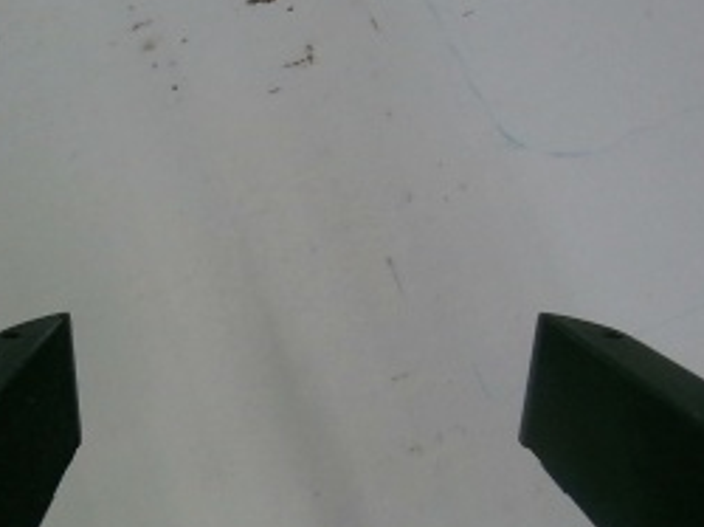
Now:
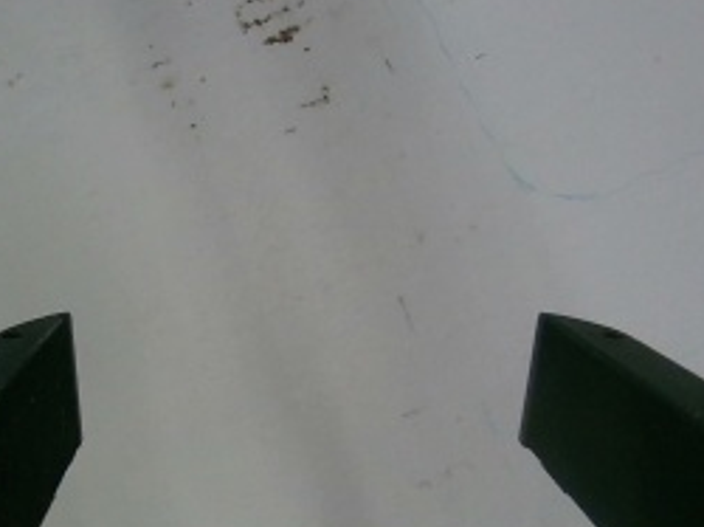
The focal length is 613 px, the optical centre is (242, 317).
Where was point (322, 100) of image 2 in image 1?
[306, 59]
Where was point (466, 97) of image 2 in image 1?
[453, 55]
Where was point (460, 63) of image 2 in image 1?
[447, 21]
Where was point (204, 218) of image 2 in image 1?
[186, 180]
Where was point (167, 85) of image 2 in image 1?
[148, 47]
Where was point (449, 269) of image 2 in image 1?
[438, 229]
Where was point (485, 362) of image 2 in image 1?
[476, 323]
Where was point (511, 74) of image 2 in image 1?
[499, 32]
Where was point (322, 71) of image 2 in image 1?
[306, 31]
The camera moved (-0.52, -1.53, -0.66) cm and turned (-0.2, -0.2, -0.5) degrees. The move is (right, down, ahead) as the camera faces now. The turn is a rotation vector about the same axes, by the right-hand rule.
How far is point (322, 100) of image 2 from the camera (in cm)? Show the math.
Same point in image 1: (306, 59)
Lens distortion: small
Corrected for the turn = (306, 59) rotated by (0.2, 0.2, 0.5) degrees = (311, 57)
Parallax in y = 57 - 100 = -43 px
Pixels from centre = 57 - 317 = -260 px
Depth = (focal length * move down - pixels from centre * move ahead) / parallax = (613 * (-1.53) - (-260) * (-0.66)) / (-43) = (-937.89 - 171.6) / (-43) = -1109.49 / (-43) = 25.8 cm
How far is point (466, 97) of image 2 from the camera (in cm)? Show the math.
Same point in image 1: (453, 55)
Lens distortion: small
Corrected for the turn = (453, 55) rotated by (0.2, 0.2, 0.5) degrees = (458, 54)
Parallax in y = 54 - 97 = -43 px
Pixels from centre = 54 - 317 = -263 px
Depth = (focal length * move down - pixels from centre * move ahead) / parallax = (613 * (-1.53) - (-263) * (-0.66)) / (-43) = (-937.89 - 173.58) / (-43) = -1111.47 / (-43) = 25.8 cm
